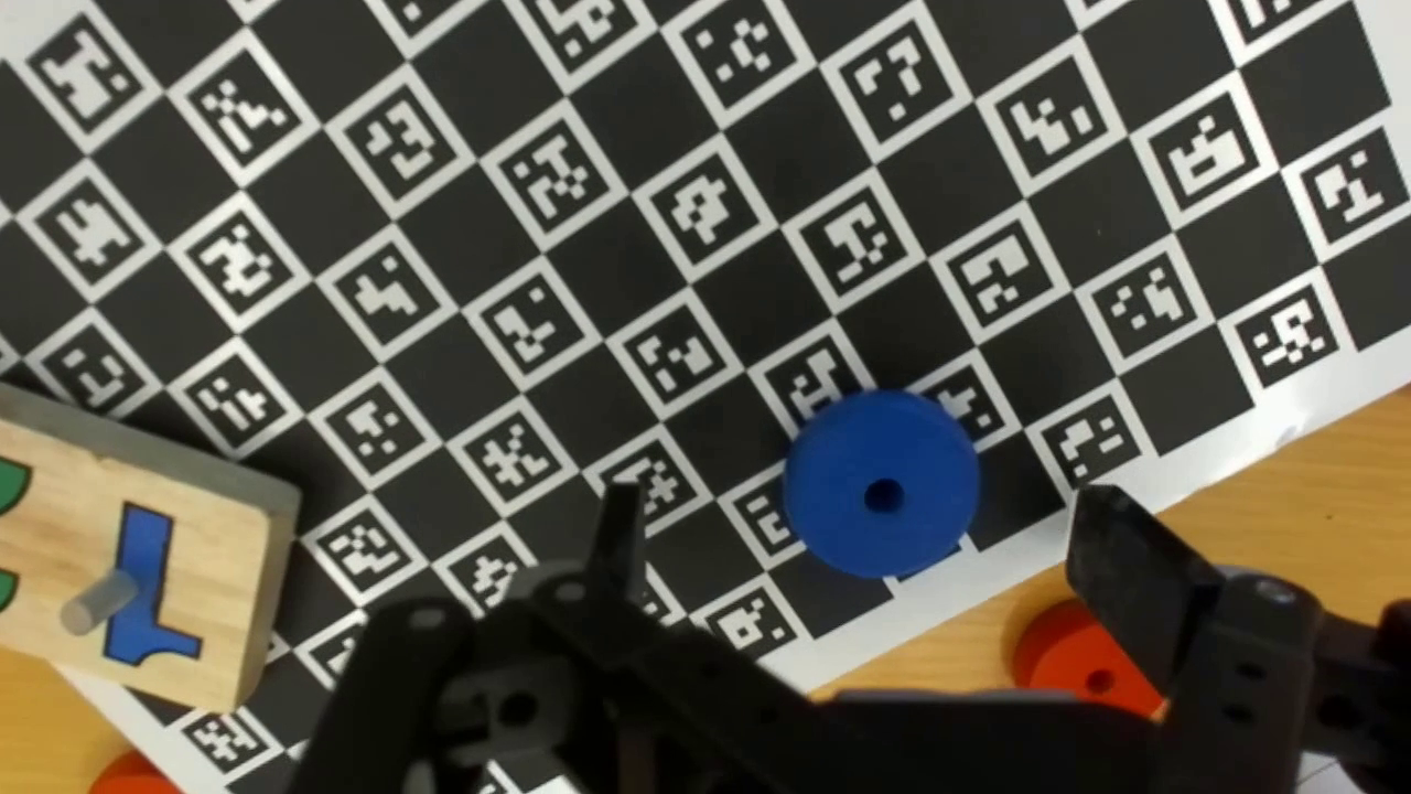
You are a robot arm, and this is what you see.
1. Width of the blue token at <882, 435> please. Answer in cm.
That'd be about 3.8 centimeters.
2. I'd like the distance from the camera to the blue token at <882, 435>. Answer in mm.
I'd say 152 millimeters.
